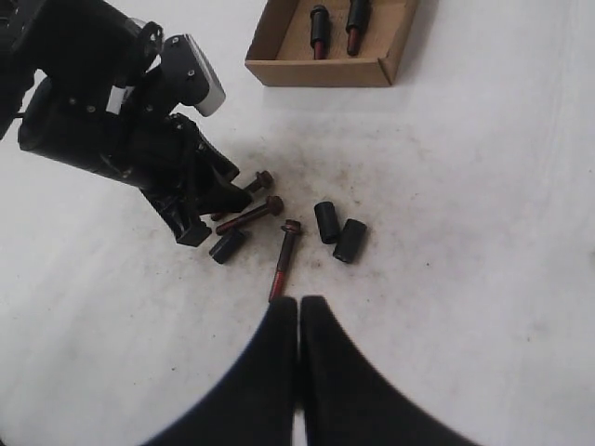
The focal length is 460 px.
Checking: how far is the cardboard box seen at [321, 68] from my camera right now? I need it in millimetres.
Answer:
439 mm
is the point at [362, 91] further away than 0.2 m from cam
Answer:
yep
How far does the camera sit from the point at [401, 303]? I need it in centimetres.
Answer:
34.7 cm
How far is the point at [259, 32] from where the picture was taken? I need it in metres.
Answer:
0.495 m
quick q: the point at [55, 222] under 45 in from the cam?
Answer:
yep
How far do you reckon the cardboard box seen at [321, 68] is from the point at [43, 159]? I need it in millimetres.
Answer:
433 mm
